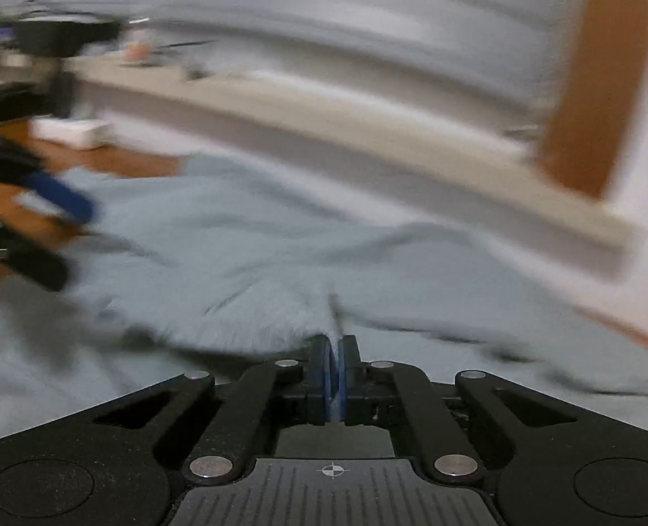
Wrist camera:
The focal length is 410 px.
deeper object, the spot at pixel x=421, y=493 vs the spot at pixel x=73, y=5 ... spot at pixel x=73, y=5
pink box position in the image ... no pink box in this image
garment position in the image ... x=243, y=264
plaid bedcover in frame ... no
